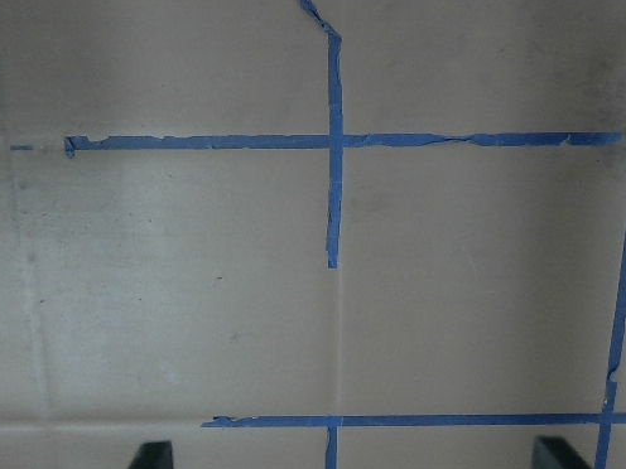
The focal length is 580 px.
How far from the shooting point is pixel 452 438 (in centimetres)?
50.9

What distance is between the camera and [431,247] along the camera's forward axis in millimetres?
470

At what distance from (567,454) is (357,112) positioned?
34.4 cm

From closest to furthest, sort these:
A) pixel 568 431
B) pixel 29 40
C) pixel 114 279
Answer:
pixel 29 40 → pixel 114 279 → pixel 568 431

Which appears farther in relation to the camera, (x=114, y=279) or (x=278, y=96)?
(x=114, y=279)

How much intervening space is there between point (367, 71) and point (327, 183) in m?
0.090

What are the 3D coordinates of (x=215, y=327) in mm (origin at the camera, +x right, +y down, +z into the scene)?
(-81, 77, 483)

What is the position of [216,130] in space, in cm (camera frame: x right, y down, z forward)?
(-7.4, -8.0, 44.7)

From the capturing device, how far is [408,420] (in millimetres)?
505

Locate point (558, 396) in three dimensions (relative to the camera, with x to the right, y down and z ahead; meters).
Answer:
(0.211, 0.139, 0.501)

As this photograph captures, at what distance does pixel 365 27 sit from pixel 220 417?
0.341 m

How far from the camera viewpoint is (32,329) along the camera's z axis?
0.481m

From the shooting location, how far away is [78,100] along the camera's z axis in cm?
44.0

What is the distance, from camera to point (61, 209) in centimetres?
45.9

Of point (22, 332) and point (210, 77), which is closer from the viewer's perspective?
point (210, 77)

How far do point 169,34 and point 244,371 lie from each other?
275 mm

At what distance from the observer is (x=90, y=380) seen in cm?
49.2

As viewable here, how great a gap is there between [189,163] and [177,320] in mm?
131

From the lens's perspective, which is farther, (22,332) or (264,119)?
(22,332)

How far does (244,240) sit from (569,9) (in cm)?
30.0

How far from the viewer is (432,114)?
446 mm

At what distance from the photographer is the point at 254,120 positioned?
445 millimetres

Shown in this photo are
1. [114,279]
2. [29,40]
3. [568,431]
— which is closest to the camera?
[29,40]
